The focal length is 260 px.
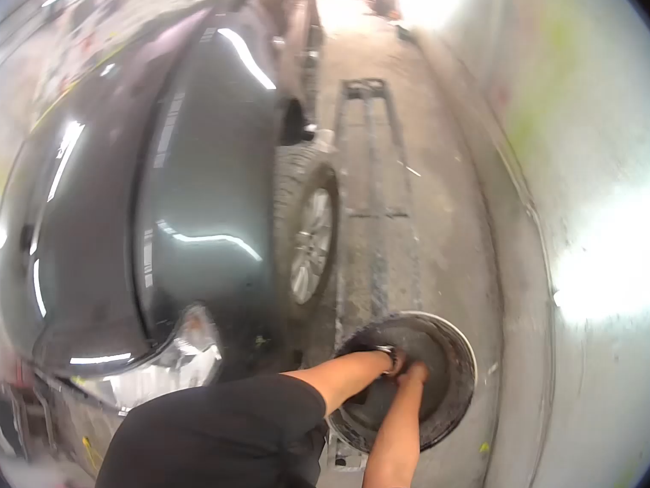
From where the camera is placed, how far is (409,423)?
364 millimetres

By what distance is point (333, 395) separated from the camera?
298 millimetres

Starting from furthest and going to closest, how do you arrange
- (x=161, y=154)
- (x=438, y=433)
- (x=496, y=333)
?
(x=496, y=333), (x=438, y=433), (x=161, y=154)

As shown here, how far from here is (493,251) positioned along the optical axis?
1.15m

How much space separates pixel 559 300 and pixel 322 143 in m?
1.50

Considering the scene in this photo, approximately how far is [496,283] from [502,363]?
15.57 inches

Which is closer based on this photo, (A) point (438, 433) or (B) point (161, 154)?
(B) point (161, 154)

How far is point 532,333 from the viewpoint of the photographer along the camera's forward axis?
0.73 m

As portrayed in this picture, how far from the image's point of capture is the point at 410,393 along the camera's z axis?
44.6 cm

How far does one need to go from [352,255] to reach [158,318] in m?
1.12

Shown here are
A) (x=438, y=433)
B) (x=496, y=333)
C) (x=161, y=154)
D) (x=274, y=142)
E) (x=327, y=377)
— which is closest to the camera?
(x=327, y=377)

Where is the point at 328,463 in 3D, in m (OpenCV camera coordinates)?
(0.023, 0.650, 0.578)

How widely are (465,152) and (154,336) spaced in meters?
1.65

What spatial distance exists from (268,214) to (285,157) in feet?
1.16

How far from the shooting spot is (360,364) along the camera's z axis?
0.38 meters

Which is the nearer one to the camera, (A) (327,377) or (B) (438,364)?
(A) (327,377)

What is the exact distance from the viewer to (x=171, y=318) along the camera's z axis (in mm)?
333

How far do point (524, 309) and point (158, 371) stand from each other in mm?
1256

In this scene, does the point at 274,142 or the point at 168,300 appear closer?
the point at 168,300

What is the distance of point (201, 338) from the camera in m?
0.45

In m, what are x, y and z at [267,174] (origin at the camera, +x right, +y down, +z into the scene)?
(-0.109, -0.134, 0.481)

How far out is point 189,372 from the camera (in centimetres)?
47.4

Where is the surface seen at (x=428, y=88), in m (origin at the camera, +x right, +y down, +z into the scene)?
(0.736, -1.080, 1.497)
